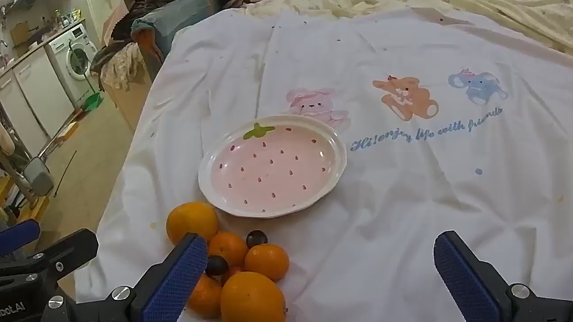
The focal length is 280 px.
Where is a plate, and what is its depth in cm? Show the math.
Position in the image: (337, 167)
Endpoints: (199, 185), (345, 148)
Apparent size = √((345 − 199)² + (185 − 148)²) = 151 px
Actual size ≈ 19.7 cm
Depth = focal length × actual size / apparent size = 280 × 19.7 / 151 = 36.5 cm
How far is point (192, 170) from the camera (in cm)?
36.8
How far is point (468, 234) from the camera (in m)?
0.257
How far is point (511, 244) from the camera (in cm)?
23.6
